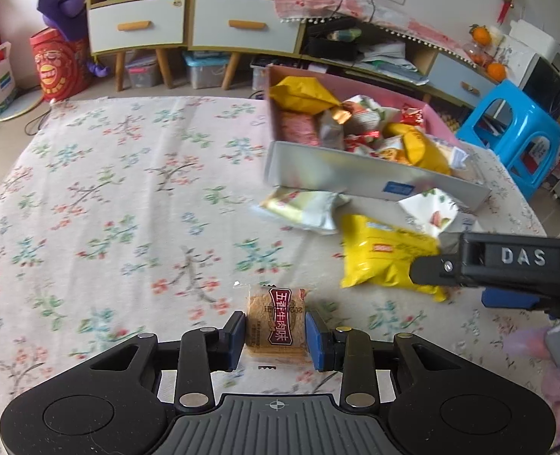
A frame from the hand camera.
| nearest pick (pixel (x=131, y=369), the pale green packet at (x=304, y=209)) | pixel (x=131, y=369) |
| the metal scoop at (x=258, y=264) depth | metal scoop not found |
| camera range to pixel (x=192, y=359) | 2.9 in |
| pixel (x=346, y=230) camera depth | 8.8 in |
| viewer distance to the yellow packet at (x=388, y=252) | 7.6 in |
